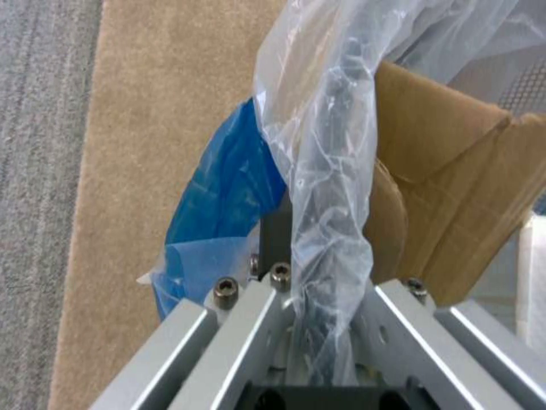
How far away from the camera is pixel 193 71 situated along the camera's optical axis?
0.501 metres

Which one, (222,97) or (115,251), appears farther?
(222,97)

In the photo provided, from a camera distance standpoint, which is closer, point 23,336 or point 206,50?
point 23,336

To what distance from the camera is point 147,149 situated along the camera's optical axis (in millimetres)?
445

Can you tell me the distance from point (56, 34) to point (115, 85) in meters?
0.126

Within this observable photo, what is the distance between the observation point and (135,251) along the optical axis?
397 mm

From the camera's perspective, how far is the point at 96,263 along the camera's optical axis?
38.4cm

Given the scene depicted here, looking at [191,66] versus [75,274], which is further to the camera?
[191,66]

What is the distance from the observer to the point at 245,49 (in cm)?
53.6

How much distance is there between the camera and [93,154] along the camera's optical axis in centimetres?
42.9

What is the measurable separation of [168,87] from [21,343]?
343 millimetres

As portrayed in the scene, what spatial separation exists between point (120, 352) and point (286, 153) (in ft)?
1.168

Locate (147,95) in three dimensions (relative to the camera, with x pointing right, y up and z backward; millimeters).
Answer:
(-214, 145, -476)

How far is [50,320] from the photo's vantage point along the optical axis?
13.83 inches

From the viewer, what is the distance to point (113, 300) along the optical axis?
1.233 ft

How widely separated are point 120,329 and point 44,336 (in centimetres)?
8.7

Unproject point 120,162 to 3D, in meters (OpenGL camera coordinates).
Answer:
(-0.237, 0.053, -0.434)

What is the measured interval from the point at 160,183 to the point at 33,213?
162 millimetres

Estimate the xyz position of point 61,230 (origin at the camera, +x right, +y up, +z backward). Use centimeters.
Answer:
(-28.9, -2.4, -37.7)

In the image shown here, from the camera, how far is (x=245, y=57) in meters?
0.529

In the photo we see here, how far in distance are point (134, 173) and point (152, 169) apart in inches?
1.04
